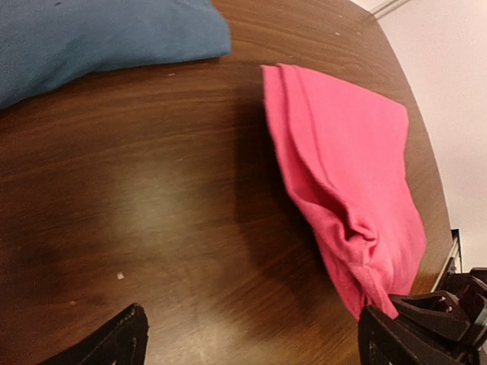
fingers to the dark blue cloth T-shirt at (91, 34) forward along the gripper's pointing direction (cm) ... 10.0
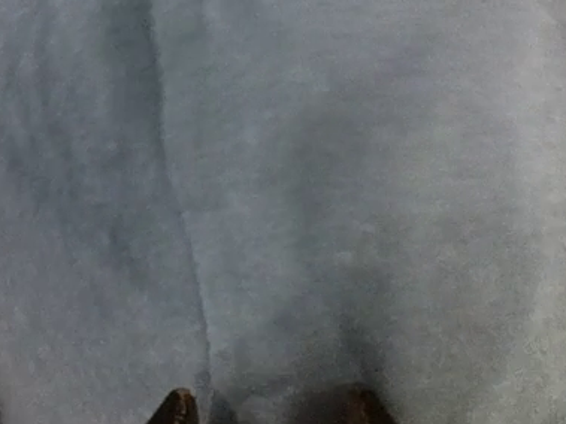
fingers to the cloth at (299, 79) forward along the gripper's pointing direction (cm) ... 2.2
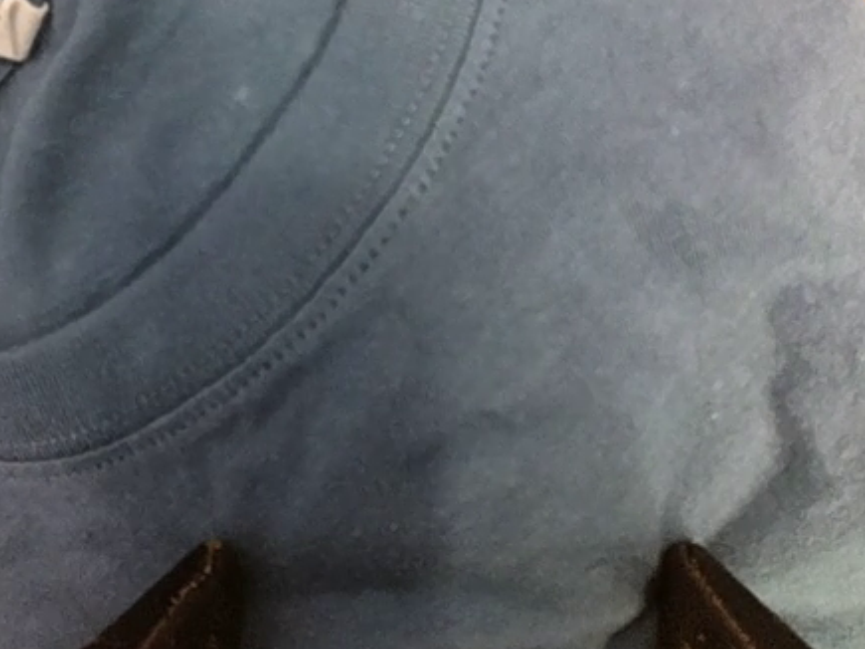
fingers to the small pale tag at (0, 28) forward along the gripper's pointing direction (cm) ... 4.0
